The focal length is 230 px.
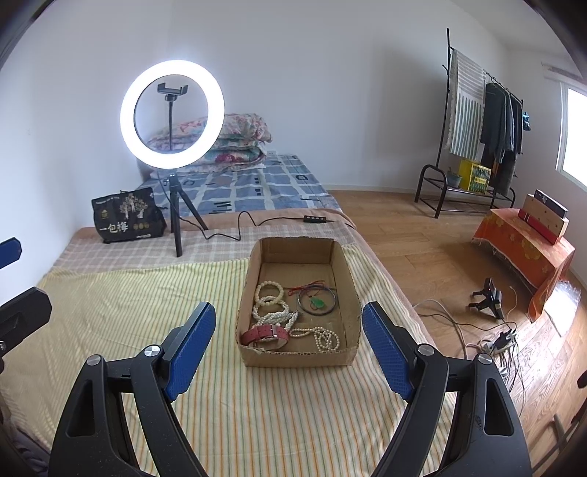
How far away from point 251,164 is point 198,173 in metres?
0.311

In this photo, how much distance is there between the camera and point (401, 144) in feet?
5.588

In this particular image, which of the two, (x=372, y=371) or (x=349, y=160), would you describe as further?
(x=349, y=160)

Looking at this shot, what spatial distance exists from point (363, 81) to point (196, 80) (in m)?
1.603

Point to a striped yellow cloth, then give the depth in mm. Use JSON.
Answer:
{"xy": [128, 312], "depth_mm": 349}

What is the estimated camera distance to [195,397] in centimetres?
24.1

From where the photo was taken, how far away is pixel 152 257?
0.502 metres

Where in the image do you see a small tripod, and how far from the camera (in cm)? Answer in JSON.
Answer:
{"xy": [176, 208], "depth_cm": 50.7}

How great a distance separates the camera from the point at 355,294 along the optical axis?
1.120 ft

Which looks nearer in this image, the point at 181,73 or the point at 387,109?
the point at 181,73

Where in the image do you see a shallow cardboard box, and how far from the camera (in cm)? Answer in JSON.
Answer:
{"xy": [352, 289], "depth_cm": 35.7}

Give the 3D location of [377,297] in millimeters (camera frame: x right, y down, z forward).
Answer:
(174, 105, 413)

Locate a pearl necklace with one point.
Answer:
[323, 337]

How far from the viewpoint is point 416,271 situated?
99.2 cm

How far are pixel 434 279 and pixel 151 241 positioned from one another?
1.189m

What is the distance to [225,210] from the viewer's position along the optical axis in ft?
2.541

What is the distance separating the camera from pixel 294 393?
0.852 ft

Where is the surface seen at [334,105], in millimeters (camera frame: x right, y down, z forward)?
(349, -1069, 1485)

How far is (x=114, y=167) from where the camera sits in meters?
0.807

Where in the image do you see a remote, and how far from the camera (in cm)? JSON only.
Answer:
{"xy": [315, 219], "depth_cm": 67.4}

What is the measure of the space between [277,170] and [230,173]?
268 mm

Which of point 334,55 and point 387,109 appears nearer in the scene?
point 334,55

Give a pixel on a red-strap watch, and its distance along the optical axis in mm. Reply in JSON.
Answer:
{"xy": [264, 334], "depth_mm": 279}
